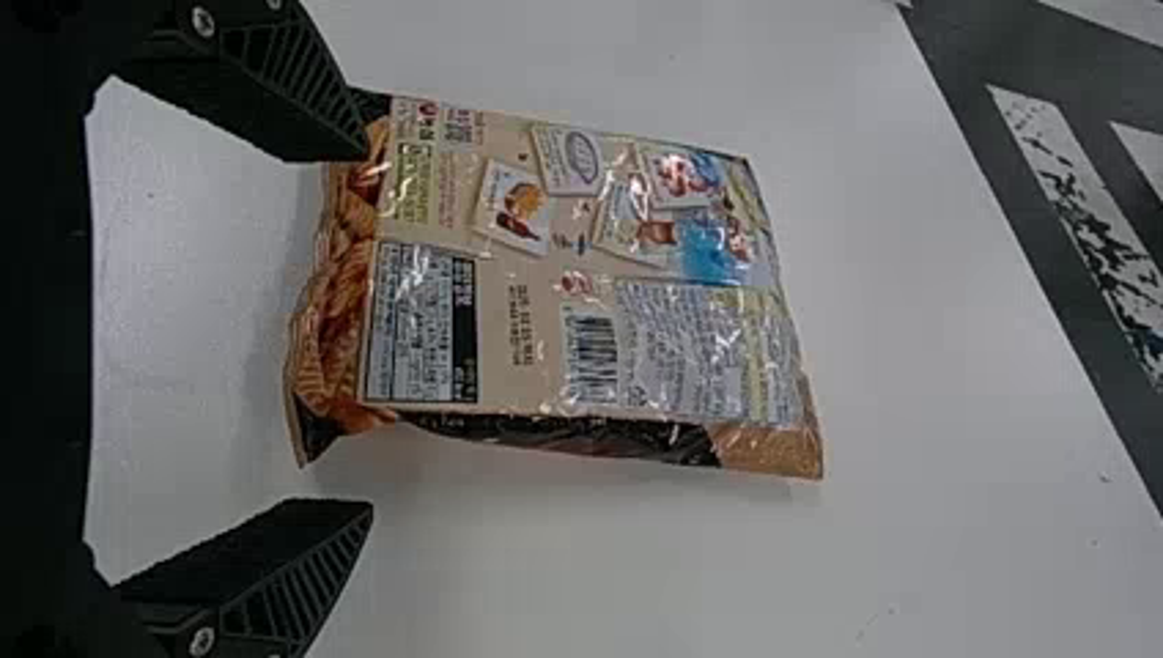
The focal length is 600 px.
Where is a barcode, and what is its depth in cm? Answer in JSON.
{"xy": [591, 341], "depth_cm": 22.1}
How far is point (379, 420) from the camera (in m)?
0.185
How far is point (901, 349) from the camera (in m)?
0.330
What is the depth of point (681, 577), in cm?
22.8
